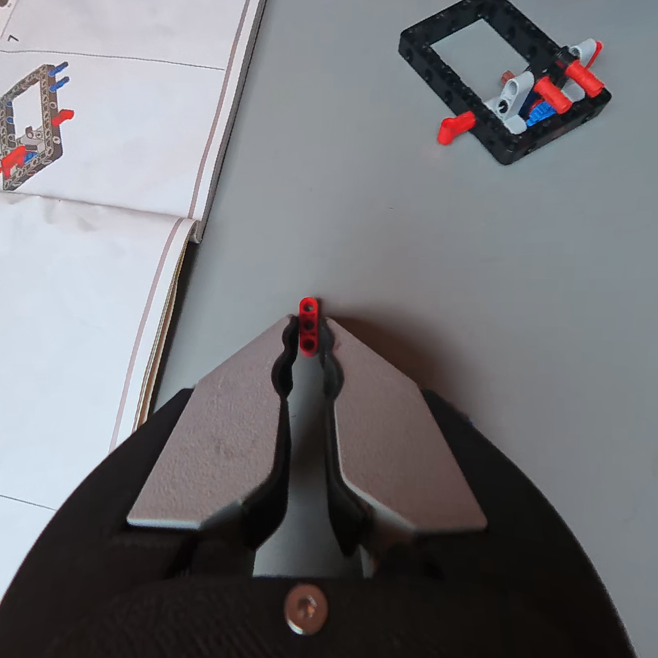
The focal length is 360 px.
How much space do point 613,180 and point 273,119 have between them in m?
0.16

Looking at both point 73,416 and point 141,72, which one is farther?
point 141,72

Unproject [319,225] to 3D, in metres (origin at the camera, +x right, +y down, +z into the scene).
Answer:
(-0.005, -0.046, 0.170)

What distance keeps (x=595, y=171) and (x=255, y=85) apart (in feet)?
0.56

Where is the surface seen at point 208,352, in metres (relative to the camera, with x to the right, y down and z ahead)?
(-0.052, 0.011, 0.151)

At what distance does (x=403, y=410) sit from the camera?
0.09 m

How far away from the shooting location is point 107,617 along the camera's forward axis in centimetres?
4.5

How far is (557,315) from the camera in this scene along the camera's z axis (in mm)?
157

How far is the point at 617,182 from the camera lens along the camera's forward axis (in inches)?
6.96

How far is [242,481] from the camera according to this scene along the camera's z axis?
0.07 meters

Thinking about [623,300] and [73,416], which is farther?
[623,300]

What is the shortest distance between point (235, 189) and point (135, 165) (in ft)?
0.16

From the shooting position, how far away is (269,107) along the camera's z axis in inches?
7.52

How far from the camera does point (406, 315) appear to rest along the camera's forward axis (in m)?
0.16

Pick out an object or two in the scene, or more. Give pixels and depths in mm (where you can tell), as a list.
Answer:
- grey table [487,296]: 160 mm
- small red beam [309,325]

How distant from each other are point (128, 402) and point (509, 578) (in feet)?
0.43

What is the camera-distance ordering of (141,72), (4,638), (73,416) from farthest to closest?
(141,72) → (73,416) → (4,638)

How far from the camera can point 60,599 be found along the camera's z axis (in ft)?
0.16
